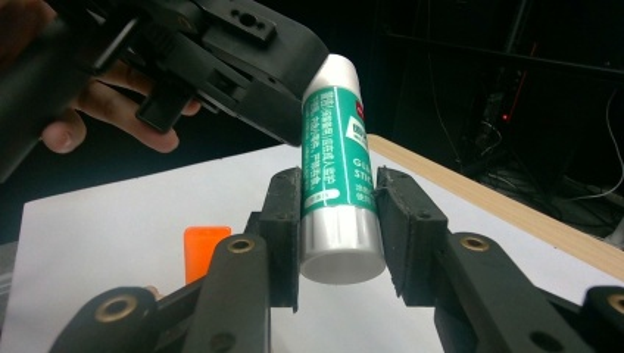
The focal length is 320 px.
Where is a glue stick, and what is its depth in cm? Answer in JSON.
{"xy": [340, 239], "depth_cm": 7.7}
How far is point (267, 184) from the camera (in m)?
0.458
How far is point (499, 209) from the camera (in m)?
0.451
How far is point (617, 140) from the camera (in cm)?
129.5
